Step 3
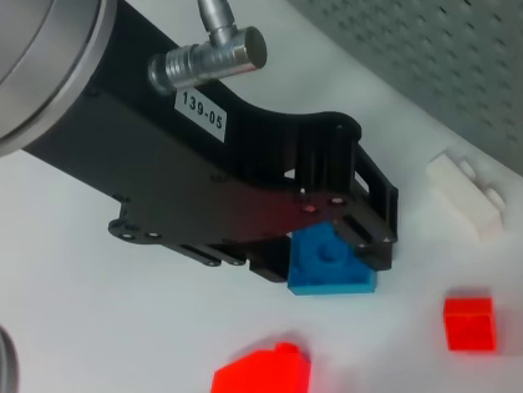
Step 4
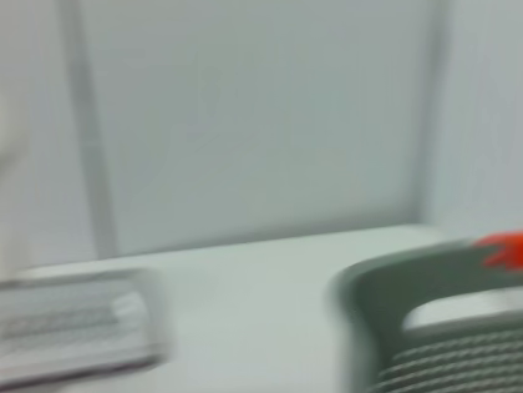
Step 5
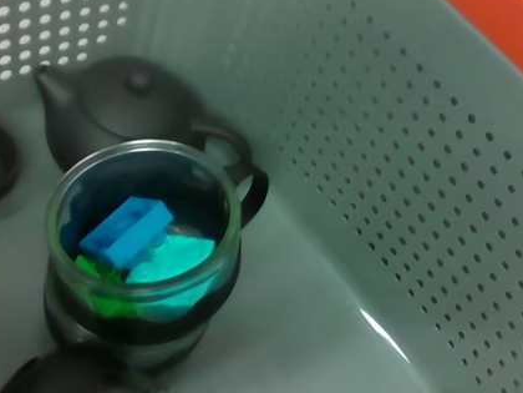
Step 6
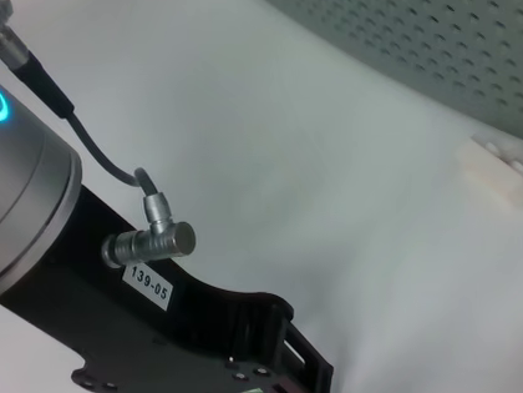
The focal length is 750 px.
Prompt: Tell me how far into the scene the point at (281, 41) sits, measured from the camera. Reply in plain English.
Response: It's 42.4 cm away.

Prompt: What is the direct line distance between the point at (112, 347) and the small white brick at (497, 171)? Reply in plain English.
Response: Around 17.3 cm.

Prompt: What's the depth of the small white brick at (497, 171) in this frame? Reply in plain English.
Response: 31.5 cm or so.

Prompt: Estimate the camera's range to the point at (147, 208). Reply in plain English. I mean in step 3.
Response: The camera is 22.0 cm from the point at (147, 208).

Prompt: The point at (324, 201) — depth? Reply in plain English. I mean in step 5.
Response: The depth is 39.7 cm.

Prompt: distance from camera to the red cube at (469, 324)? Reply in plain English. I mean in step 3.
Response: I'd estimate 25.4 cm.

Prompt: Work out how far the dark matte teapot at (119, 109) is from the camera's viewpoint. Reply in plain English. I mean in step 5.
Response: 36.8 cm from the camera.

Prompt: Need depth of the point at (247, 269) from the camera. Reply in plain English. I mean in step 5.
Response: About 39.7 cm from the camera.

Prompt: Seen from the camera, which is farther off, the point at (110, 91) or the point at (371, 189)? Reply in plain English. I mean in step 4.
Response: My answer is the point at (371, 189).

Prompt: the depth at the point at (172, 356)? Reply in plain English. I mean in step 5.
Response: Its depth is about 32.7 cm.

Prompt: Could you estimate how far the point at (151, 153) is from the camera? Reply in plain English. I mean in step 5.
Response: The camera is 32.6 cm from the point at (151, 153).

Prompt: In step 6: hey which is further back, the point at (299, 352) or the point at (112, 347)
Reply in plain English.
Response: The point at (299, 352) sits farther back.

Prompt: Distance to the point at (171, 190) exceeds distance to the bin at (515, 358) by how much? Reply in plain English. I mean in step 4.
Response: About 24.8 cm further away.

